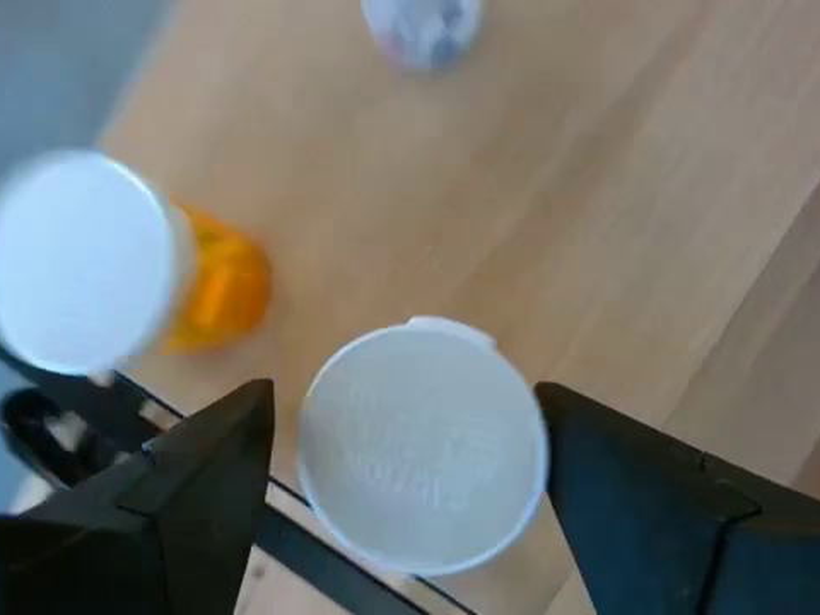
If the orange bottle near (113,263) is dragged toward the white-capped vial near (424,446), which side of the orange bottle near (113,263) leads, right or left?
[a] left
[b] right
[b]

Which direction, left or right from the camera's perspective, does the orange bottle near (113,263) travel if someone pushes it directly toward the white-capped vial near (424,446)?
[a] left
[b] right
[b]

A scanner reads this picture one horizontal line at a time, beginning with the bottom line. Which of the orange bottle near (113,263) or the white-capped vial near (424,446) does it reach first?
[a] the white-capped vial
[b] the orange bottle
[a]

